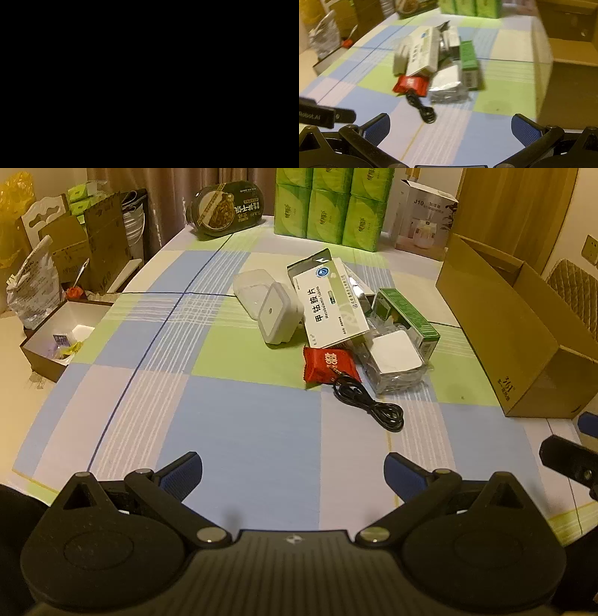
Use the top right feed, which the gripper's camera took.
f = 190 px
Q: How wide is the green box seen at column 470, row 60, for grasping purposes, in metres? Number only.
A: 0.031
Q: how far is the open cardboard box seen at column 592, row 58 from the white medicine box seen at column 424, row 50 in real life
(Unit: metres) Number only.
A: 0.433
Q: what is distance of the red snack packet seen at column 412, row 85 to the camera
(Unit: metres) Number only.
A: 0.361
